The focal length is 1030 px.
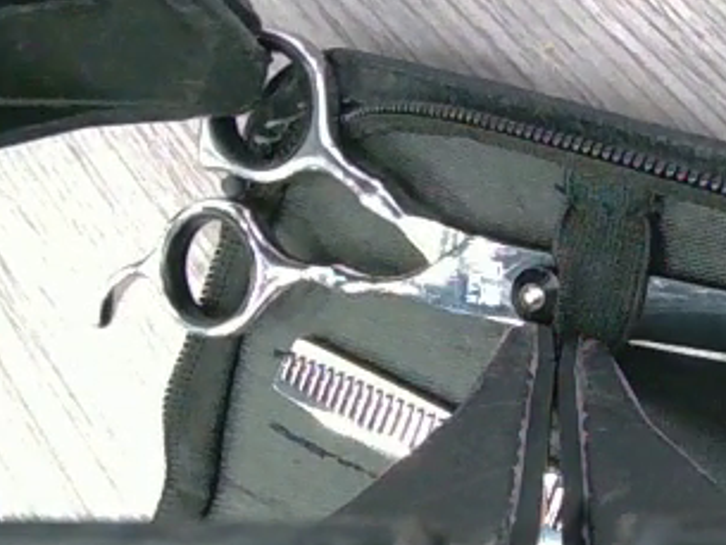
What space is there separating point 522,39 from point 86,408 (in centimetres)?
12.6

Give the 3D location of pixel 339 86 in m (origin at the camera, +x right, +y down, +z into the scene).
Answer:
(-0.003, -0.032, 0.182)

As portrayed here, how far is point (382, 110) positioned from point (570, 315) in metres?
0.050

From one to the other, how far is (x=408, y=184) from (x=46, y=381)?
0.363ft

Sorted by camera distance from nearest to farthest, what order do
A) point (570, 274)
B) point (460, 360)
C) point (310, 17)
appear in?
point (570, 274), point (460, 360), point (310, 17)

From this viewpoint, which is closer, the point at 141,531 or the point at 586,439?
the point at 141,531

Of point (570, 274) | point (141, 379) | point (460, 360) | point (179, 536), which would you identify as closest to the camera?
point (179, 536)

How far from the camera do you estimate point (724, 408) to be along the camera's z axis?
0.147 meters

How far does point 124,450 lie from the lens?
9.12 inches

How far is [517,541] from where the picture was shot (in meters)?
0.076

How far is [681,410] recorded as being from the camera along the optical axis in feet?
0.491

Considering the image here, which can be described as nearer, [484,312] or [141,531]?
[141,531]

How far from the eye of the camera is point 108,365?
0.770 feet

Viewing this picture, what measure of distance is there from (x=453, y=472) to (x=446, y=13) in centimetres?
11.3

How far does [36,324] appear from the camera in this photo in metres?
0.248

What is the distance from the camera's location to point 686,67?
15.7 cm

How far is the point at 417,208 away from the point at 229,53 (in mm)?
38

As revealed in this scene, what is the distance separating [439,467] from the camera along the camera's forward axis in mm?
94

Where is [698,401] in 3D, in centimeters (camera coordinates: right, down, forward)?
(5.0, 1.9, 14.9)

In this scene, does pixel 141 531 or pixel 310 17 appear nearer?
pixel 141 531

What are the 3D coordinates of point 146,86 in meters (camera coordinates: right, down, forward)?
(-0.032, -0.029, 0.170)

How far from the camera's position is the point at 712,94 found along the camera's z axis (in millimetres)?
155

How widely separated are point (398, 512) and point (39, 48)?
0.102m
